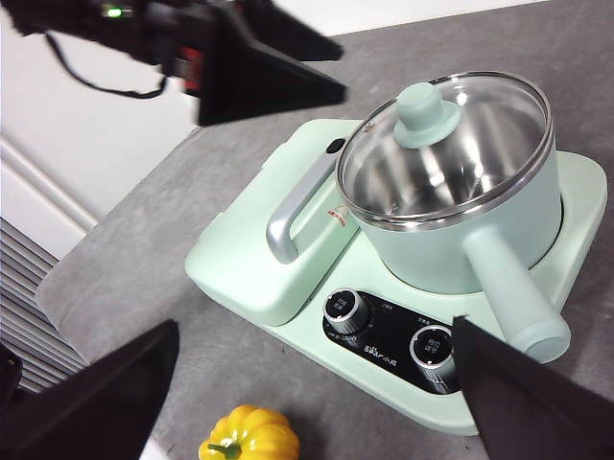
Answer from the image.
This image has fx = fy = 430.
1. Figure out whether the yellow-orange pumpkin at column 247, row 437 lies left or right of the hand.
left
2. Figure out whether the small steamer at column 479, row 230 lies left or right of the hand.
right
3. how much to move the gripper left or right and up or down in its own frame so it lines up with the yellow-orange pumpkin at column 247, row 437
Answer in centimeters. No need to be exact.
5 cm left / 20 cm down
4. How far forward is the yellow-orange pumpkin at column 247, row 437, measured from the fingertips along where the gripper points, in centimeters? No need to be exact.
15 cm
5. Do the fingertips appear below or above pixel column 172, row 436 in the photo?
above
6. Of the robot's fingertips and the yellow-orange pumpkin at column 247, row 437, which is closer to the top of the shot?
the robot's fingertips
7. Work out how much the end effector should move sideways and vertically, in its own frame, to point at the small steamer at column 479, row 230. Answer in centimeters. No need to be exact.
10 cm right / 3 cm down
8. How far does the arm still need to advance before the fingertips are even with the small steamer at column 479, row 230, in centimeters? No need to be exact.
15 cm
